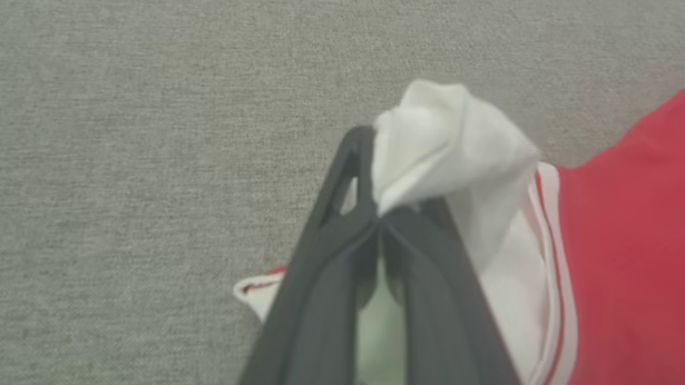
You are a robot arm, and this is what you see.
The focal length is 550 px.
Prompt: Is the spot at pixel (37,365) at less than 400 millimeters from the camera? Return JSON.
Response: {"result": true}

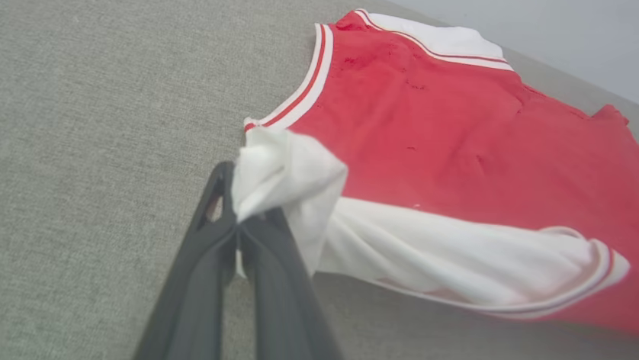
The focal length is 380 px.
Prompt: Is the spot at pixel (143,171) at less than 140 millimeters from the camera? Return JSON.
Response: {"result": false}

